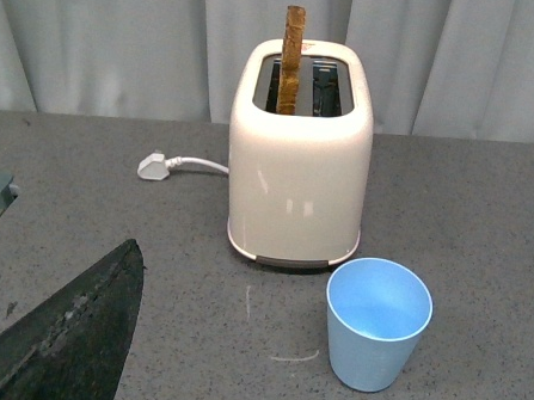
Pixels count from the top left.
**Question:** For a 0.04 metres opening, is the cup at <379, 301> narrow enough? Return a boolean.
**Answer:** false

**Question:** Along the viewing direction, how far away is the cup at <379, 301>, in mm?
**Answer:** 399 millimetres

